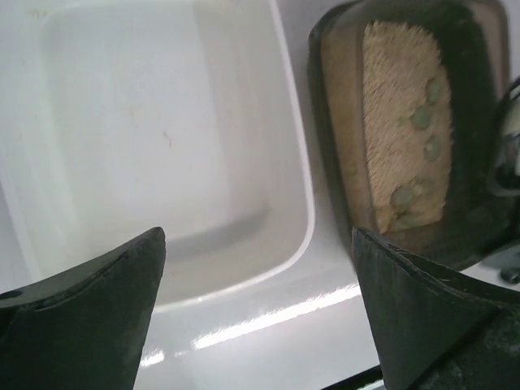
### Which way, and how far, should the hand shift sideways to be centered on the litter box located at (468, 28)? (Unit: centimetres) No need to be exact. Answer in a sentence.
The off-center distance of the litter box located at (468, 28) from the gripper centerline is 27 cm right.

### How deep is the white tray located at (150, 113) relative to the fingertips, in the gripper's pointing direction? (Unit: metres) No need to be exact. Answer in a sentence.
The remaining forward travel before the fingers are even with the white tray located at (150, 113) is 0.23 m.

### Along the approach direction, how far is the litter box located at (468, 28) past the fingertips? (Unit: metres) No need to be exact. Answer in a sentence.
Projected onto the approach axis, the distance from the fingertips to the litter box located at (468, 28) comes to 0.34 m.

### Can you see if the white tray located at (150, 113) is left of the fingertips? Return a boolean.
true

